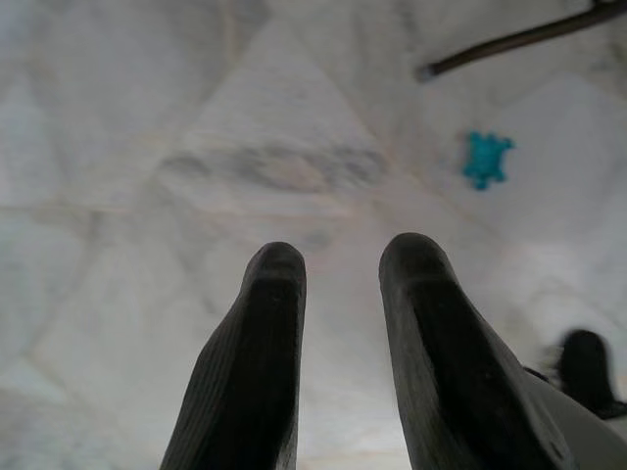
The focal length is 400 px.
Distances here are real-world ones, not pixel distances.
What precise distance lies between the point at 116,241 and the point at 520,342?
0.70 m

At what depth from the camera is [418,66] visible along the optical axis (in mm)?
648

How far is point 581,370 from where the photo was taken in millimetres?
585

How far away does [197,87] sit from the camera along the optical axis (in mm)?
759

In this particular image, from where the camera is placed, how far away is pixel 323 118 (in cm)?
65.8

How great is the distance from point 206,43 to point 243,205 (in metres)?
0.37

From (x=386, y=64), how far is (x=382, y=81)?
1.23 inches

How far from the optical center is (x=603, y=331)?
603 millimetres

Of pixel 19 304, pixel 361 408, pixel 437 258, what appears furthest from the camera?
pixel 19 304

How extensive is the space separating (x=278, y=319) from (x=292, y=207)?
58.9 cm

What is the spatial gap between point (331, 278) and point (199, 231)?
9.19 inches

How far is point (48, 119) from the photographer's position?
0.82 meters

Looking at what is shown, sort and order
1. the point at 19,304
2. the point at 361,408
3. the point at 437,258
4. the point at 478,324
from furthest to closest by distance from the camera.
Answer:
the point at 19,304 > the point at 361,408 > the point at 437,258 > the point at 478,324

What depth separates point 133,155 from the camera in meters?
0.76

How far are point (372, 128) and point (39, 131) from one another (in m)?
0.69

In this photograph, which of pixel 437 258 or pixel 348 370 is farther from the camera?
pixel 348 370

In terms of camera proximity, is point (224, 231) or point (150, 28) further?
point (150, 28)

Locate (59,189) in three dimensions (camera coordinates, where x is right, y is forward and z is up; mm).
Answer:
(-514, 785, 95)

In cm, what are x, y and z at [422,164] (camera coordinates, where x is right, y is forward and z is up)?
(16.7, 63.5, 11.5)

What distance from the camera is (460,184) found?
0.63 meters

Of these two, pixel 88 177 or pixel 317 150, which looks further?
pixel 88 177

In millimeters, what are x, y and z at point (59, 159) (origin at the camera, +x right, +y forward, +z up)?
(-524, 800, 158)

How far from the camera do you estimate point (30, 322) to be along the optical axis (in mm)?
733
